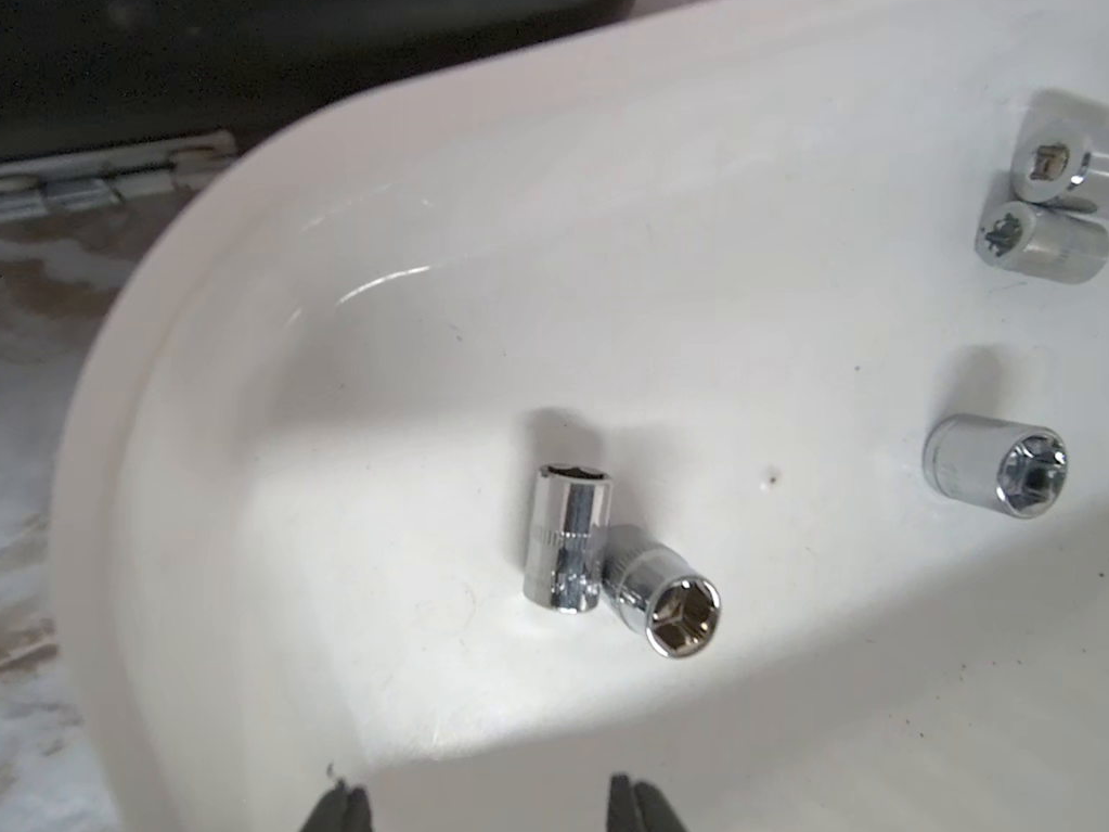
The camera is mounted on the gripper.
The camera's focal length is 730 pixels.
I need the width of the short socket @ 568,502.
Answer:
1.5 cm
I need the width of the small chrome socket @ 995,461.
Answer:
1.8 cm
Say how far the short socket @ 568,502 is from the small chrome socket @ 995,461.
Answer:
9.6 cm
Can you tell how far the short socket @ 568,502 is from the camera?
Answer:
14.2 cm
